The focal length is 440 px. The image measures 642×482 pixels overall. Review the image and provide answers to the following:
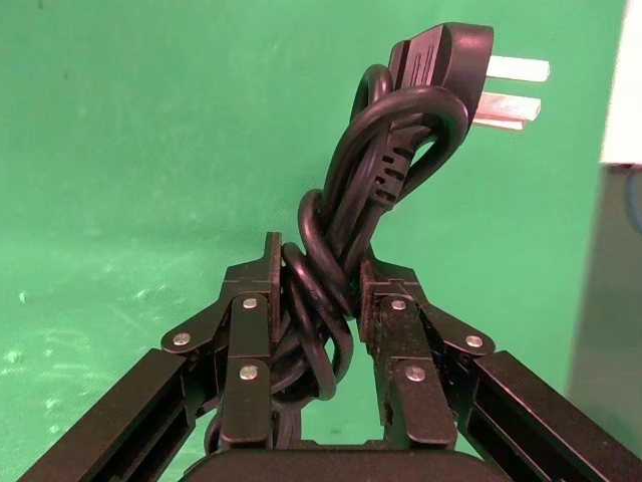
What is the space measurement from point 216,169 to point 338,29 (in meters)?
0.083

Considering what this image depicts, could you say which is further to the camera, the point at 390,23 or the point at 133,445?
the point at 390,23

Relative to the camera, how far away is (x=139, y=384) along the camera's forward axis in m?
0.089

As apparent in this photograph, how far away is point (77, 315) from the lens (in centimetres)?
18.6

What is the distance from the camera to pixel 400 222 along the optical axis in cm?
22.0

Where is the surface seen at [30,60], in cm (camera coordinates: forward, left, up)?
(16.7, 11.6, 7.2)

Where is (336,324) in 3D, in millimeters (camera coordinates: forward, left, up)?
(146, -5, -28)

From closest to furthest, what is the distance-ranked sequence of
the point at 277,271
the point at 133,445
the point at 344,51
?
the point at 133,445
the point at 277,271
the point at 344,51

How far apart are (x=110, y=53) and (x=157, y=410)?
0.151 m

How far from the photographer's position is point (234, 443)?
77 millimetres

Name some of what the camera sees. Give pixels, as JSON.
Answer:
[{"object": "power cord", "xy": [369, 190]}]

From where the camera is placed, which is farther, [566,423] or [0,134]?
[0,134]

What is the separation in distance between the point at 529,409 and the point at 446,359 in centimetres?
2.5

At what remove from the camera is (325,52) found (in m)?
0.196

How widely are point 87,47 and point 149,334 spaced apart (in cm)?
12.5

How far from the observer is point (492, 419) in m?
0.101

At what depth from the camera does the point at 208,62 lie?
18.5cm

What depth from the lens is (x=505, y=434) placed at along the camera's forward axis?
3.85 inches
